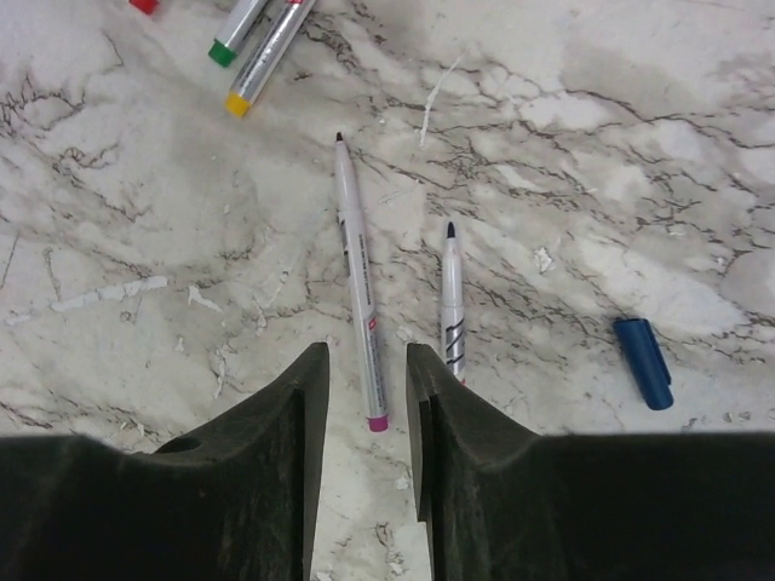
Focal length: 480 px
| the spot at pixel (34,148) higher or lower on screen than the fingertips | higher |
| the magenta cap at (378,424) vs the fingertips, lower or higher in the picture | lower |
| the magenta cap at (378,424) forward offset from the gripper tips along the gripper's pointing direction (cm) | 1.0 |
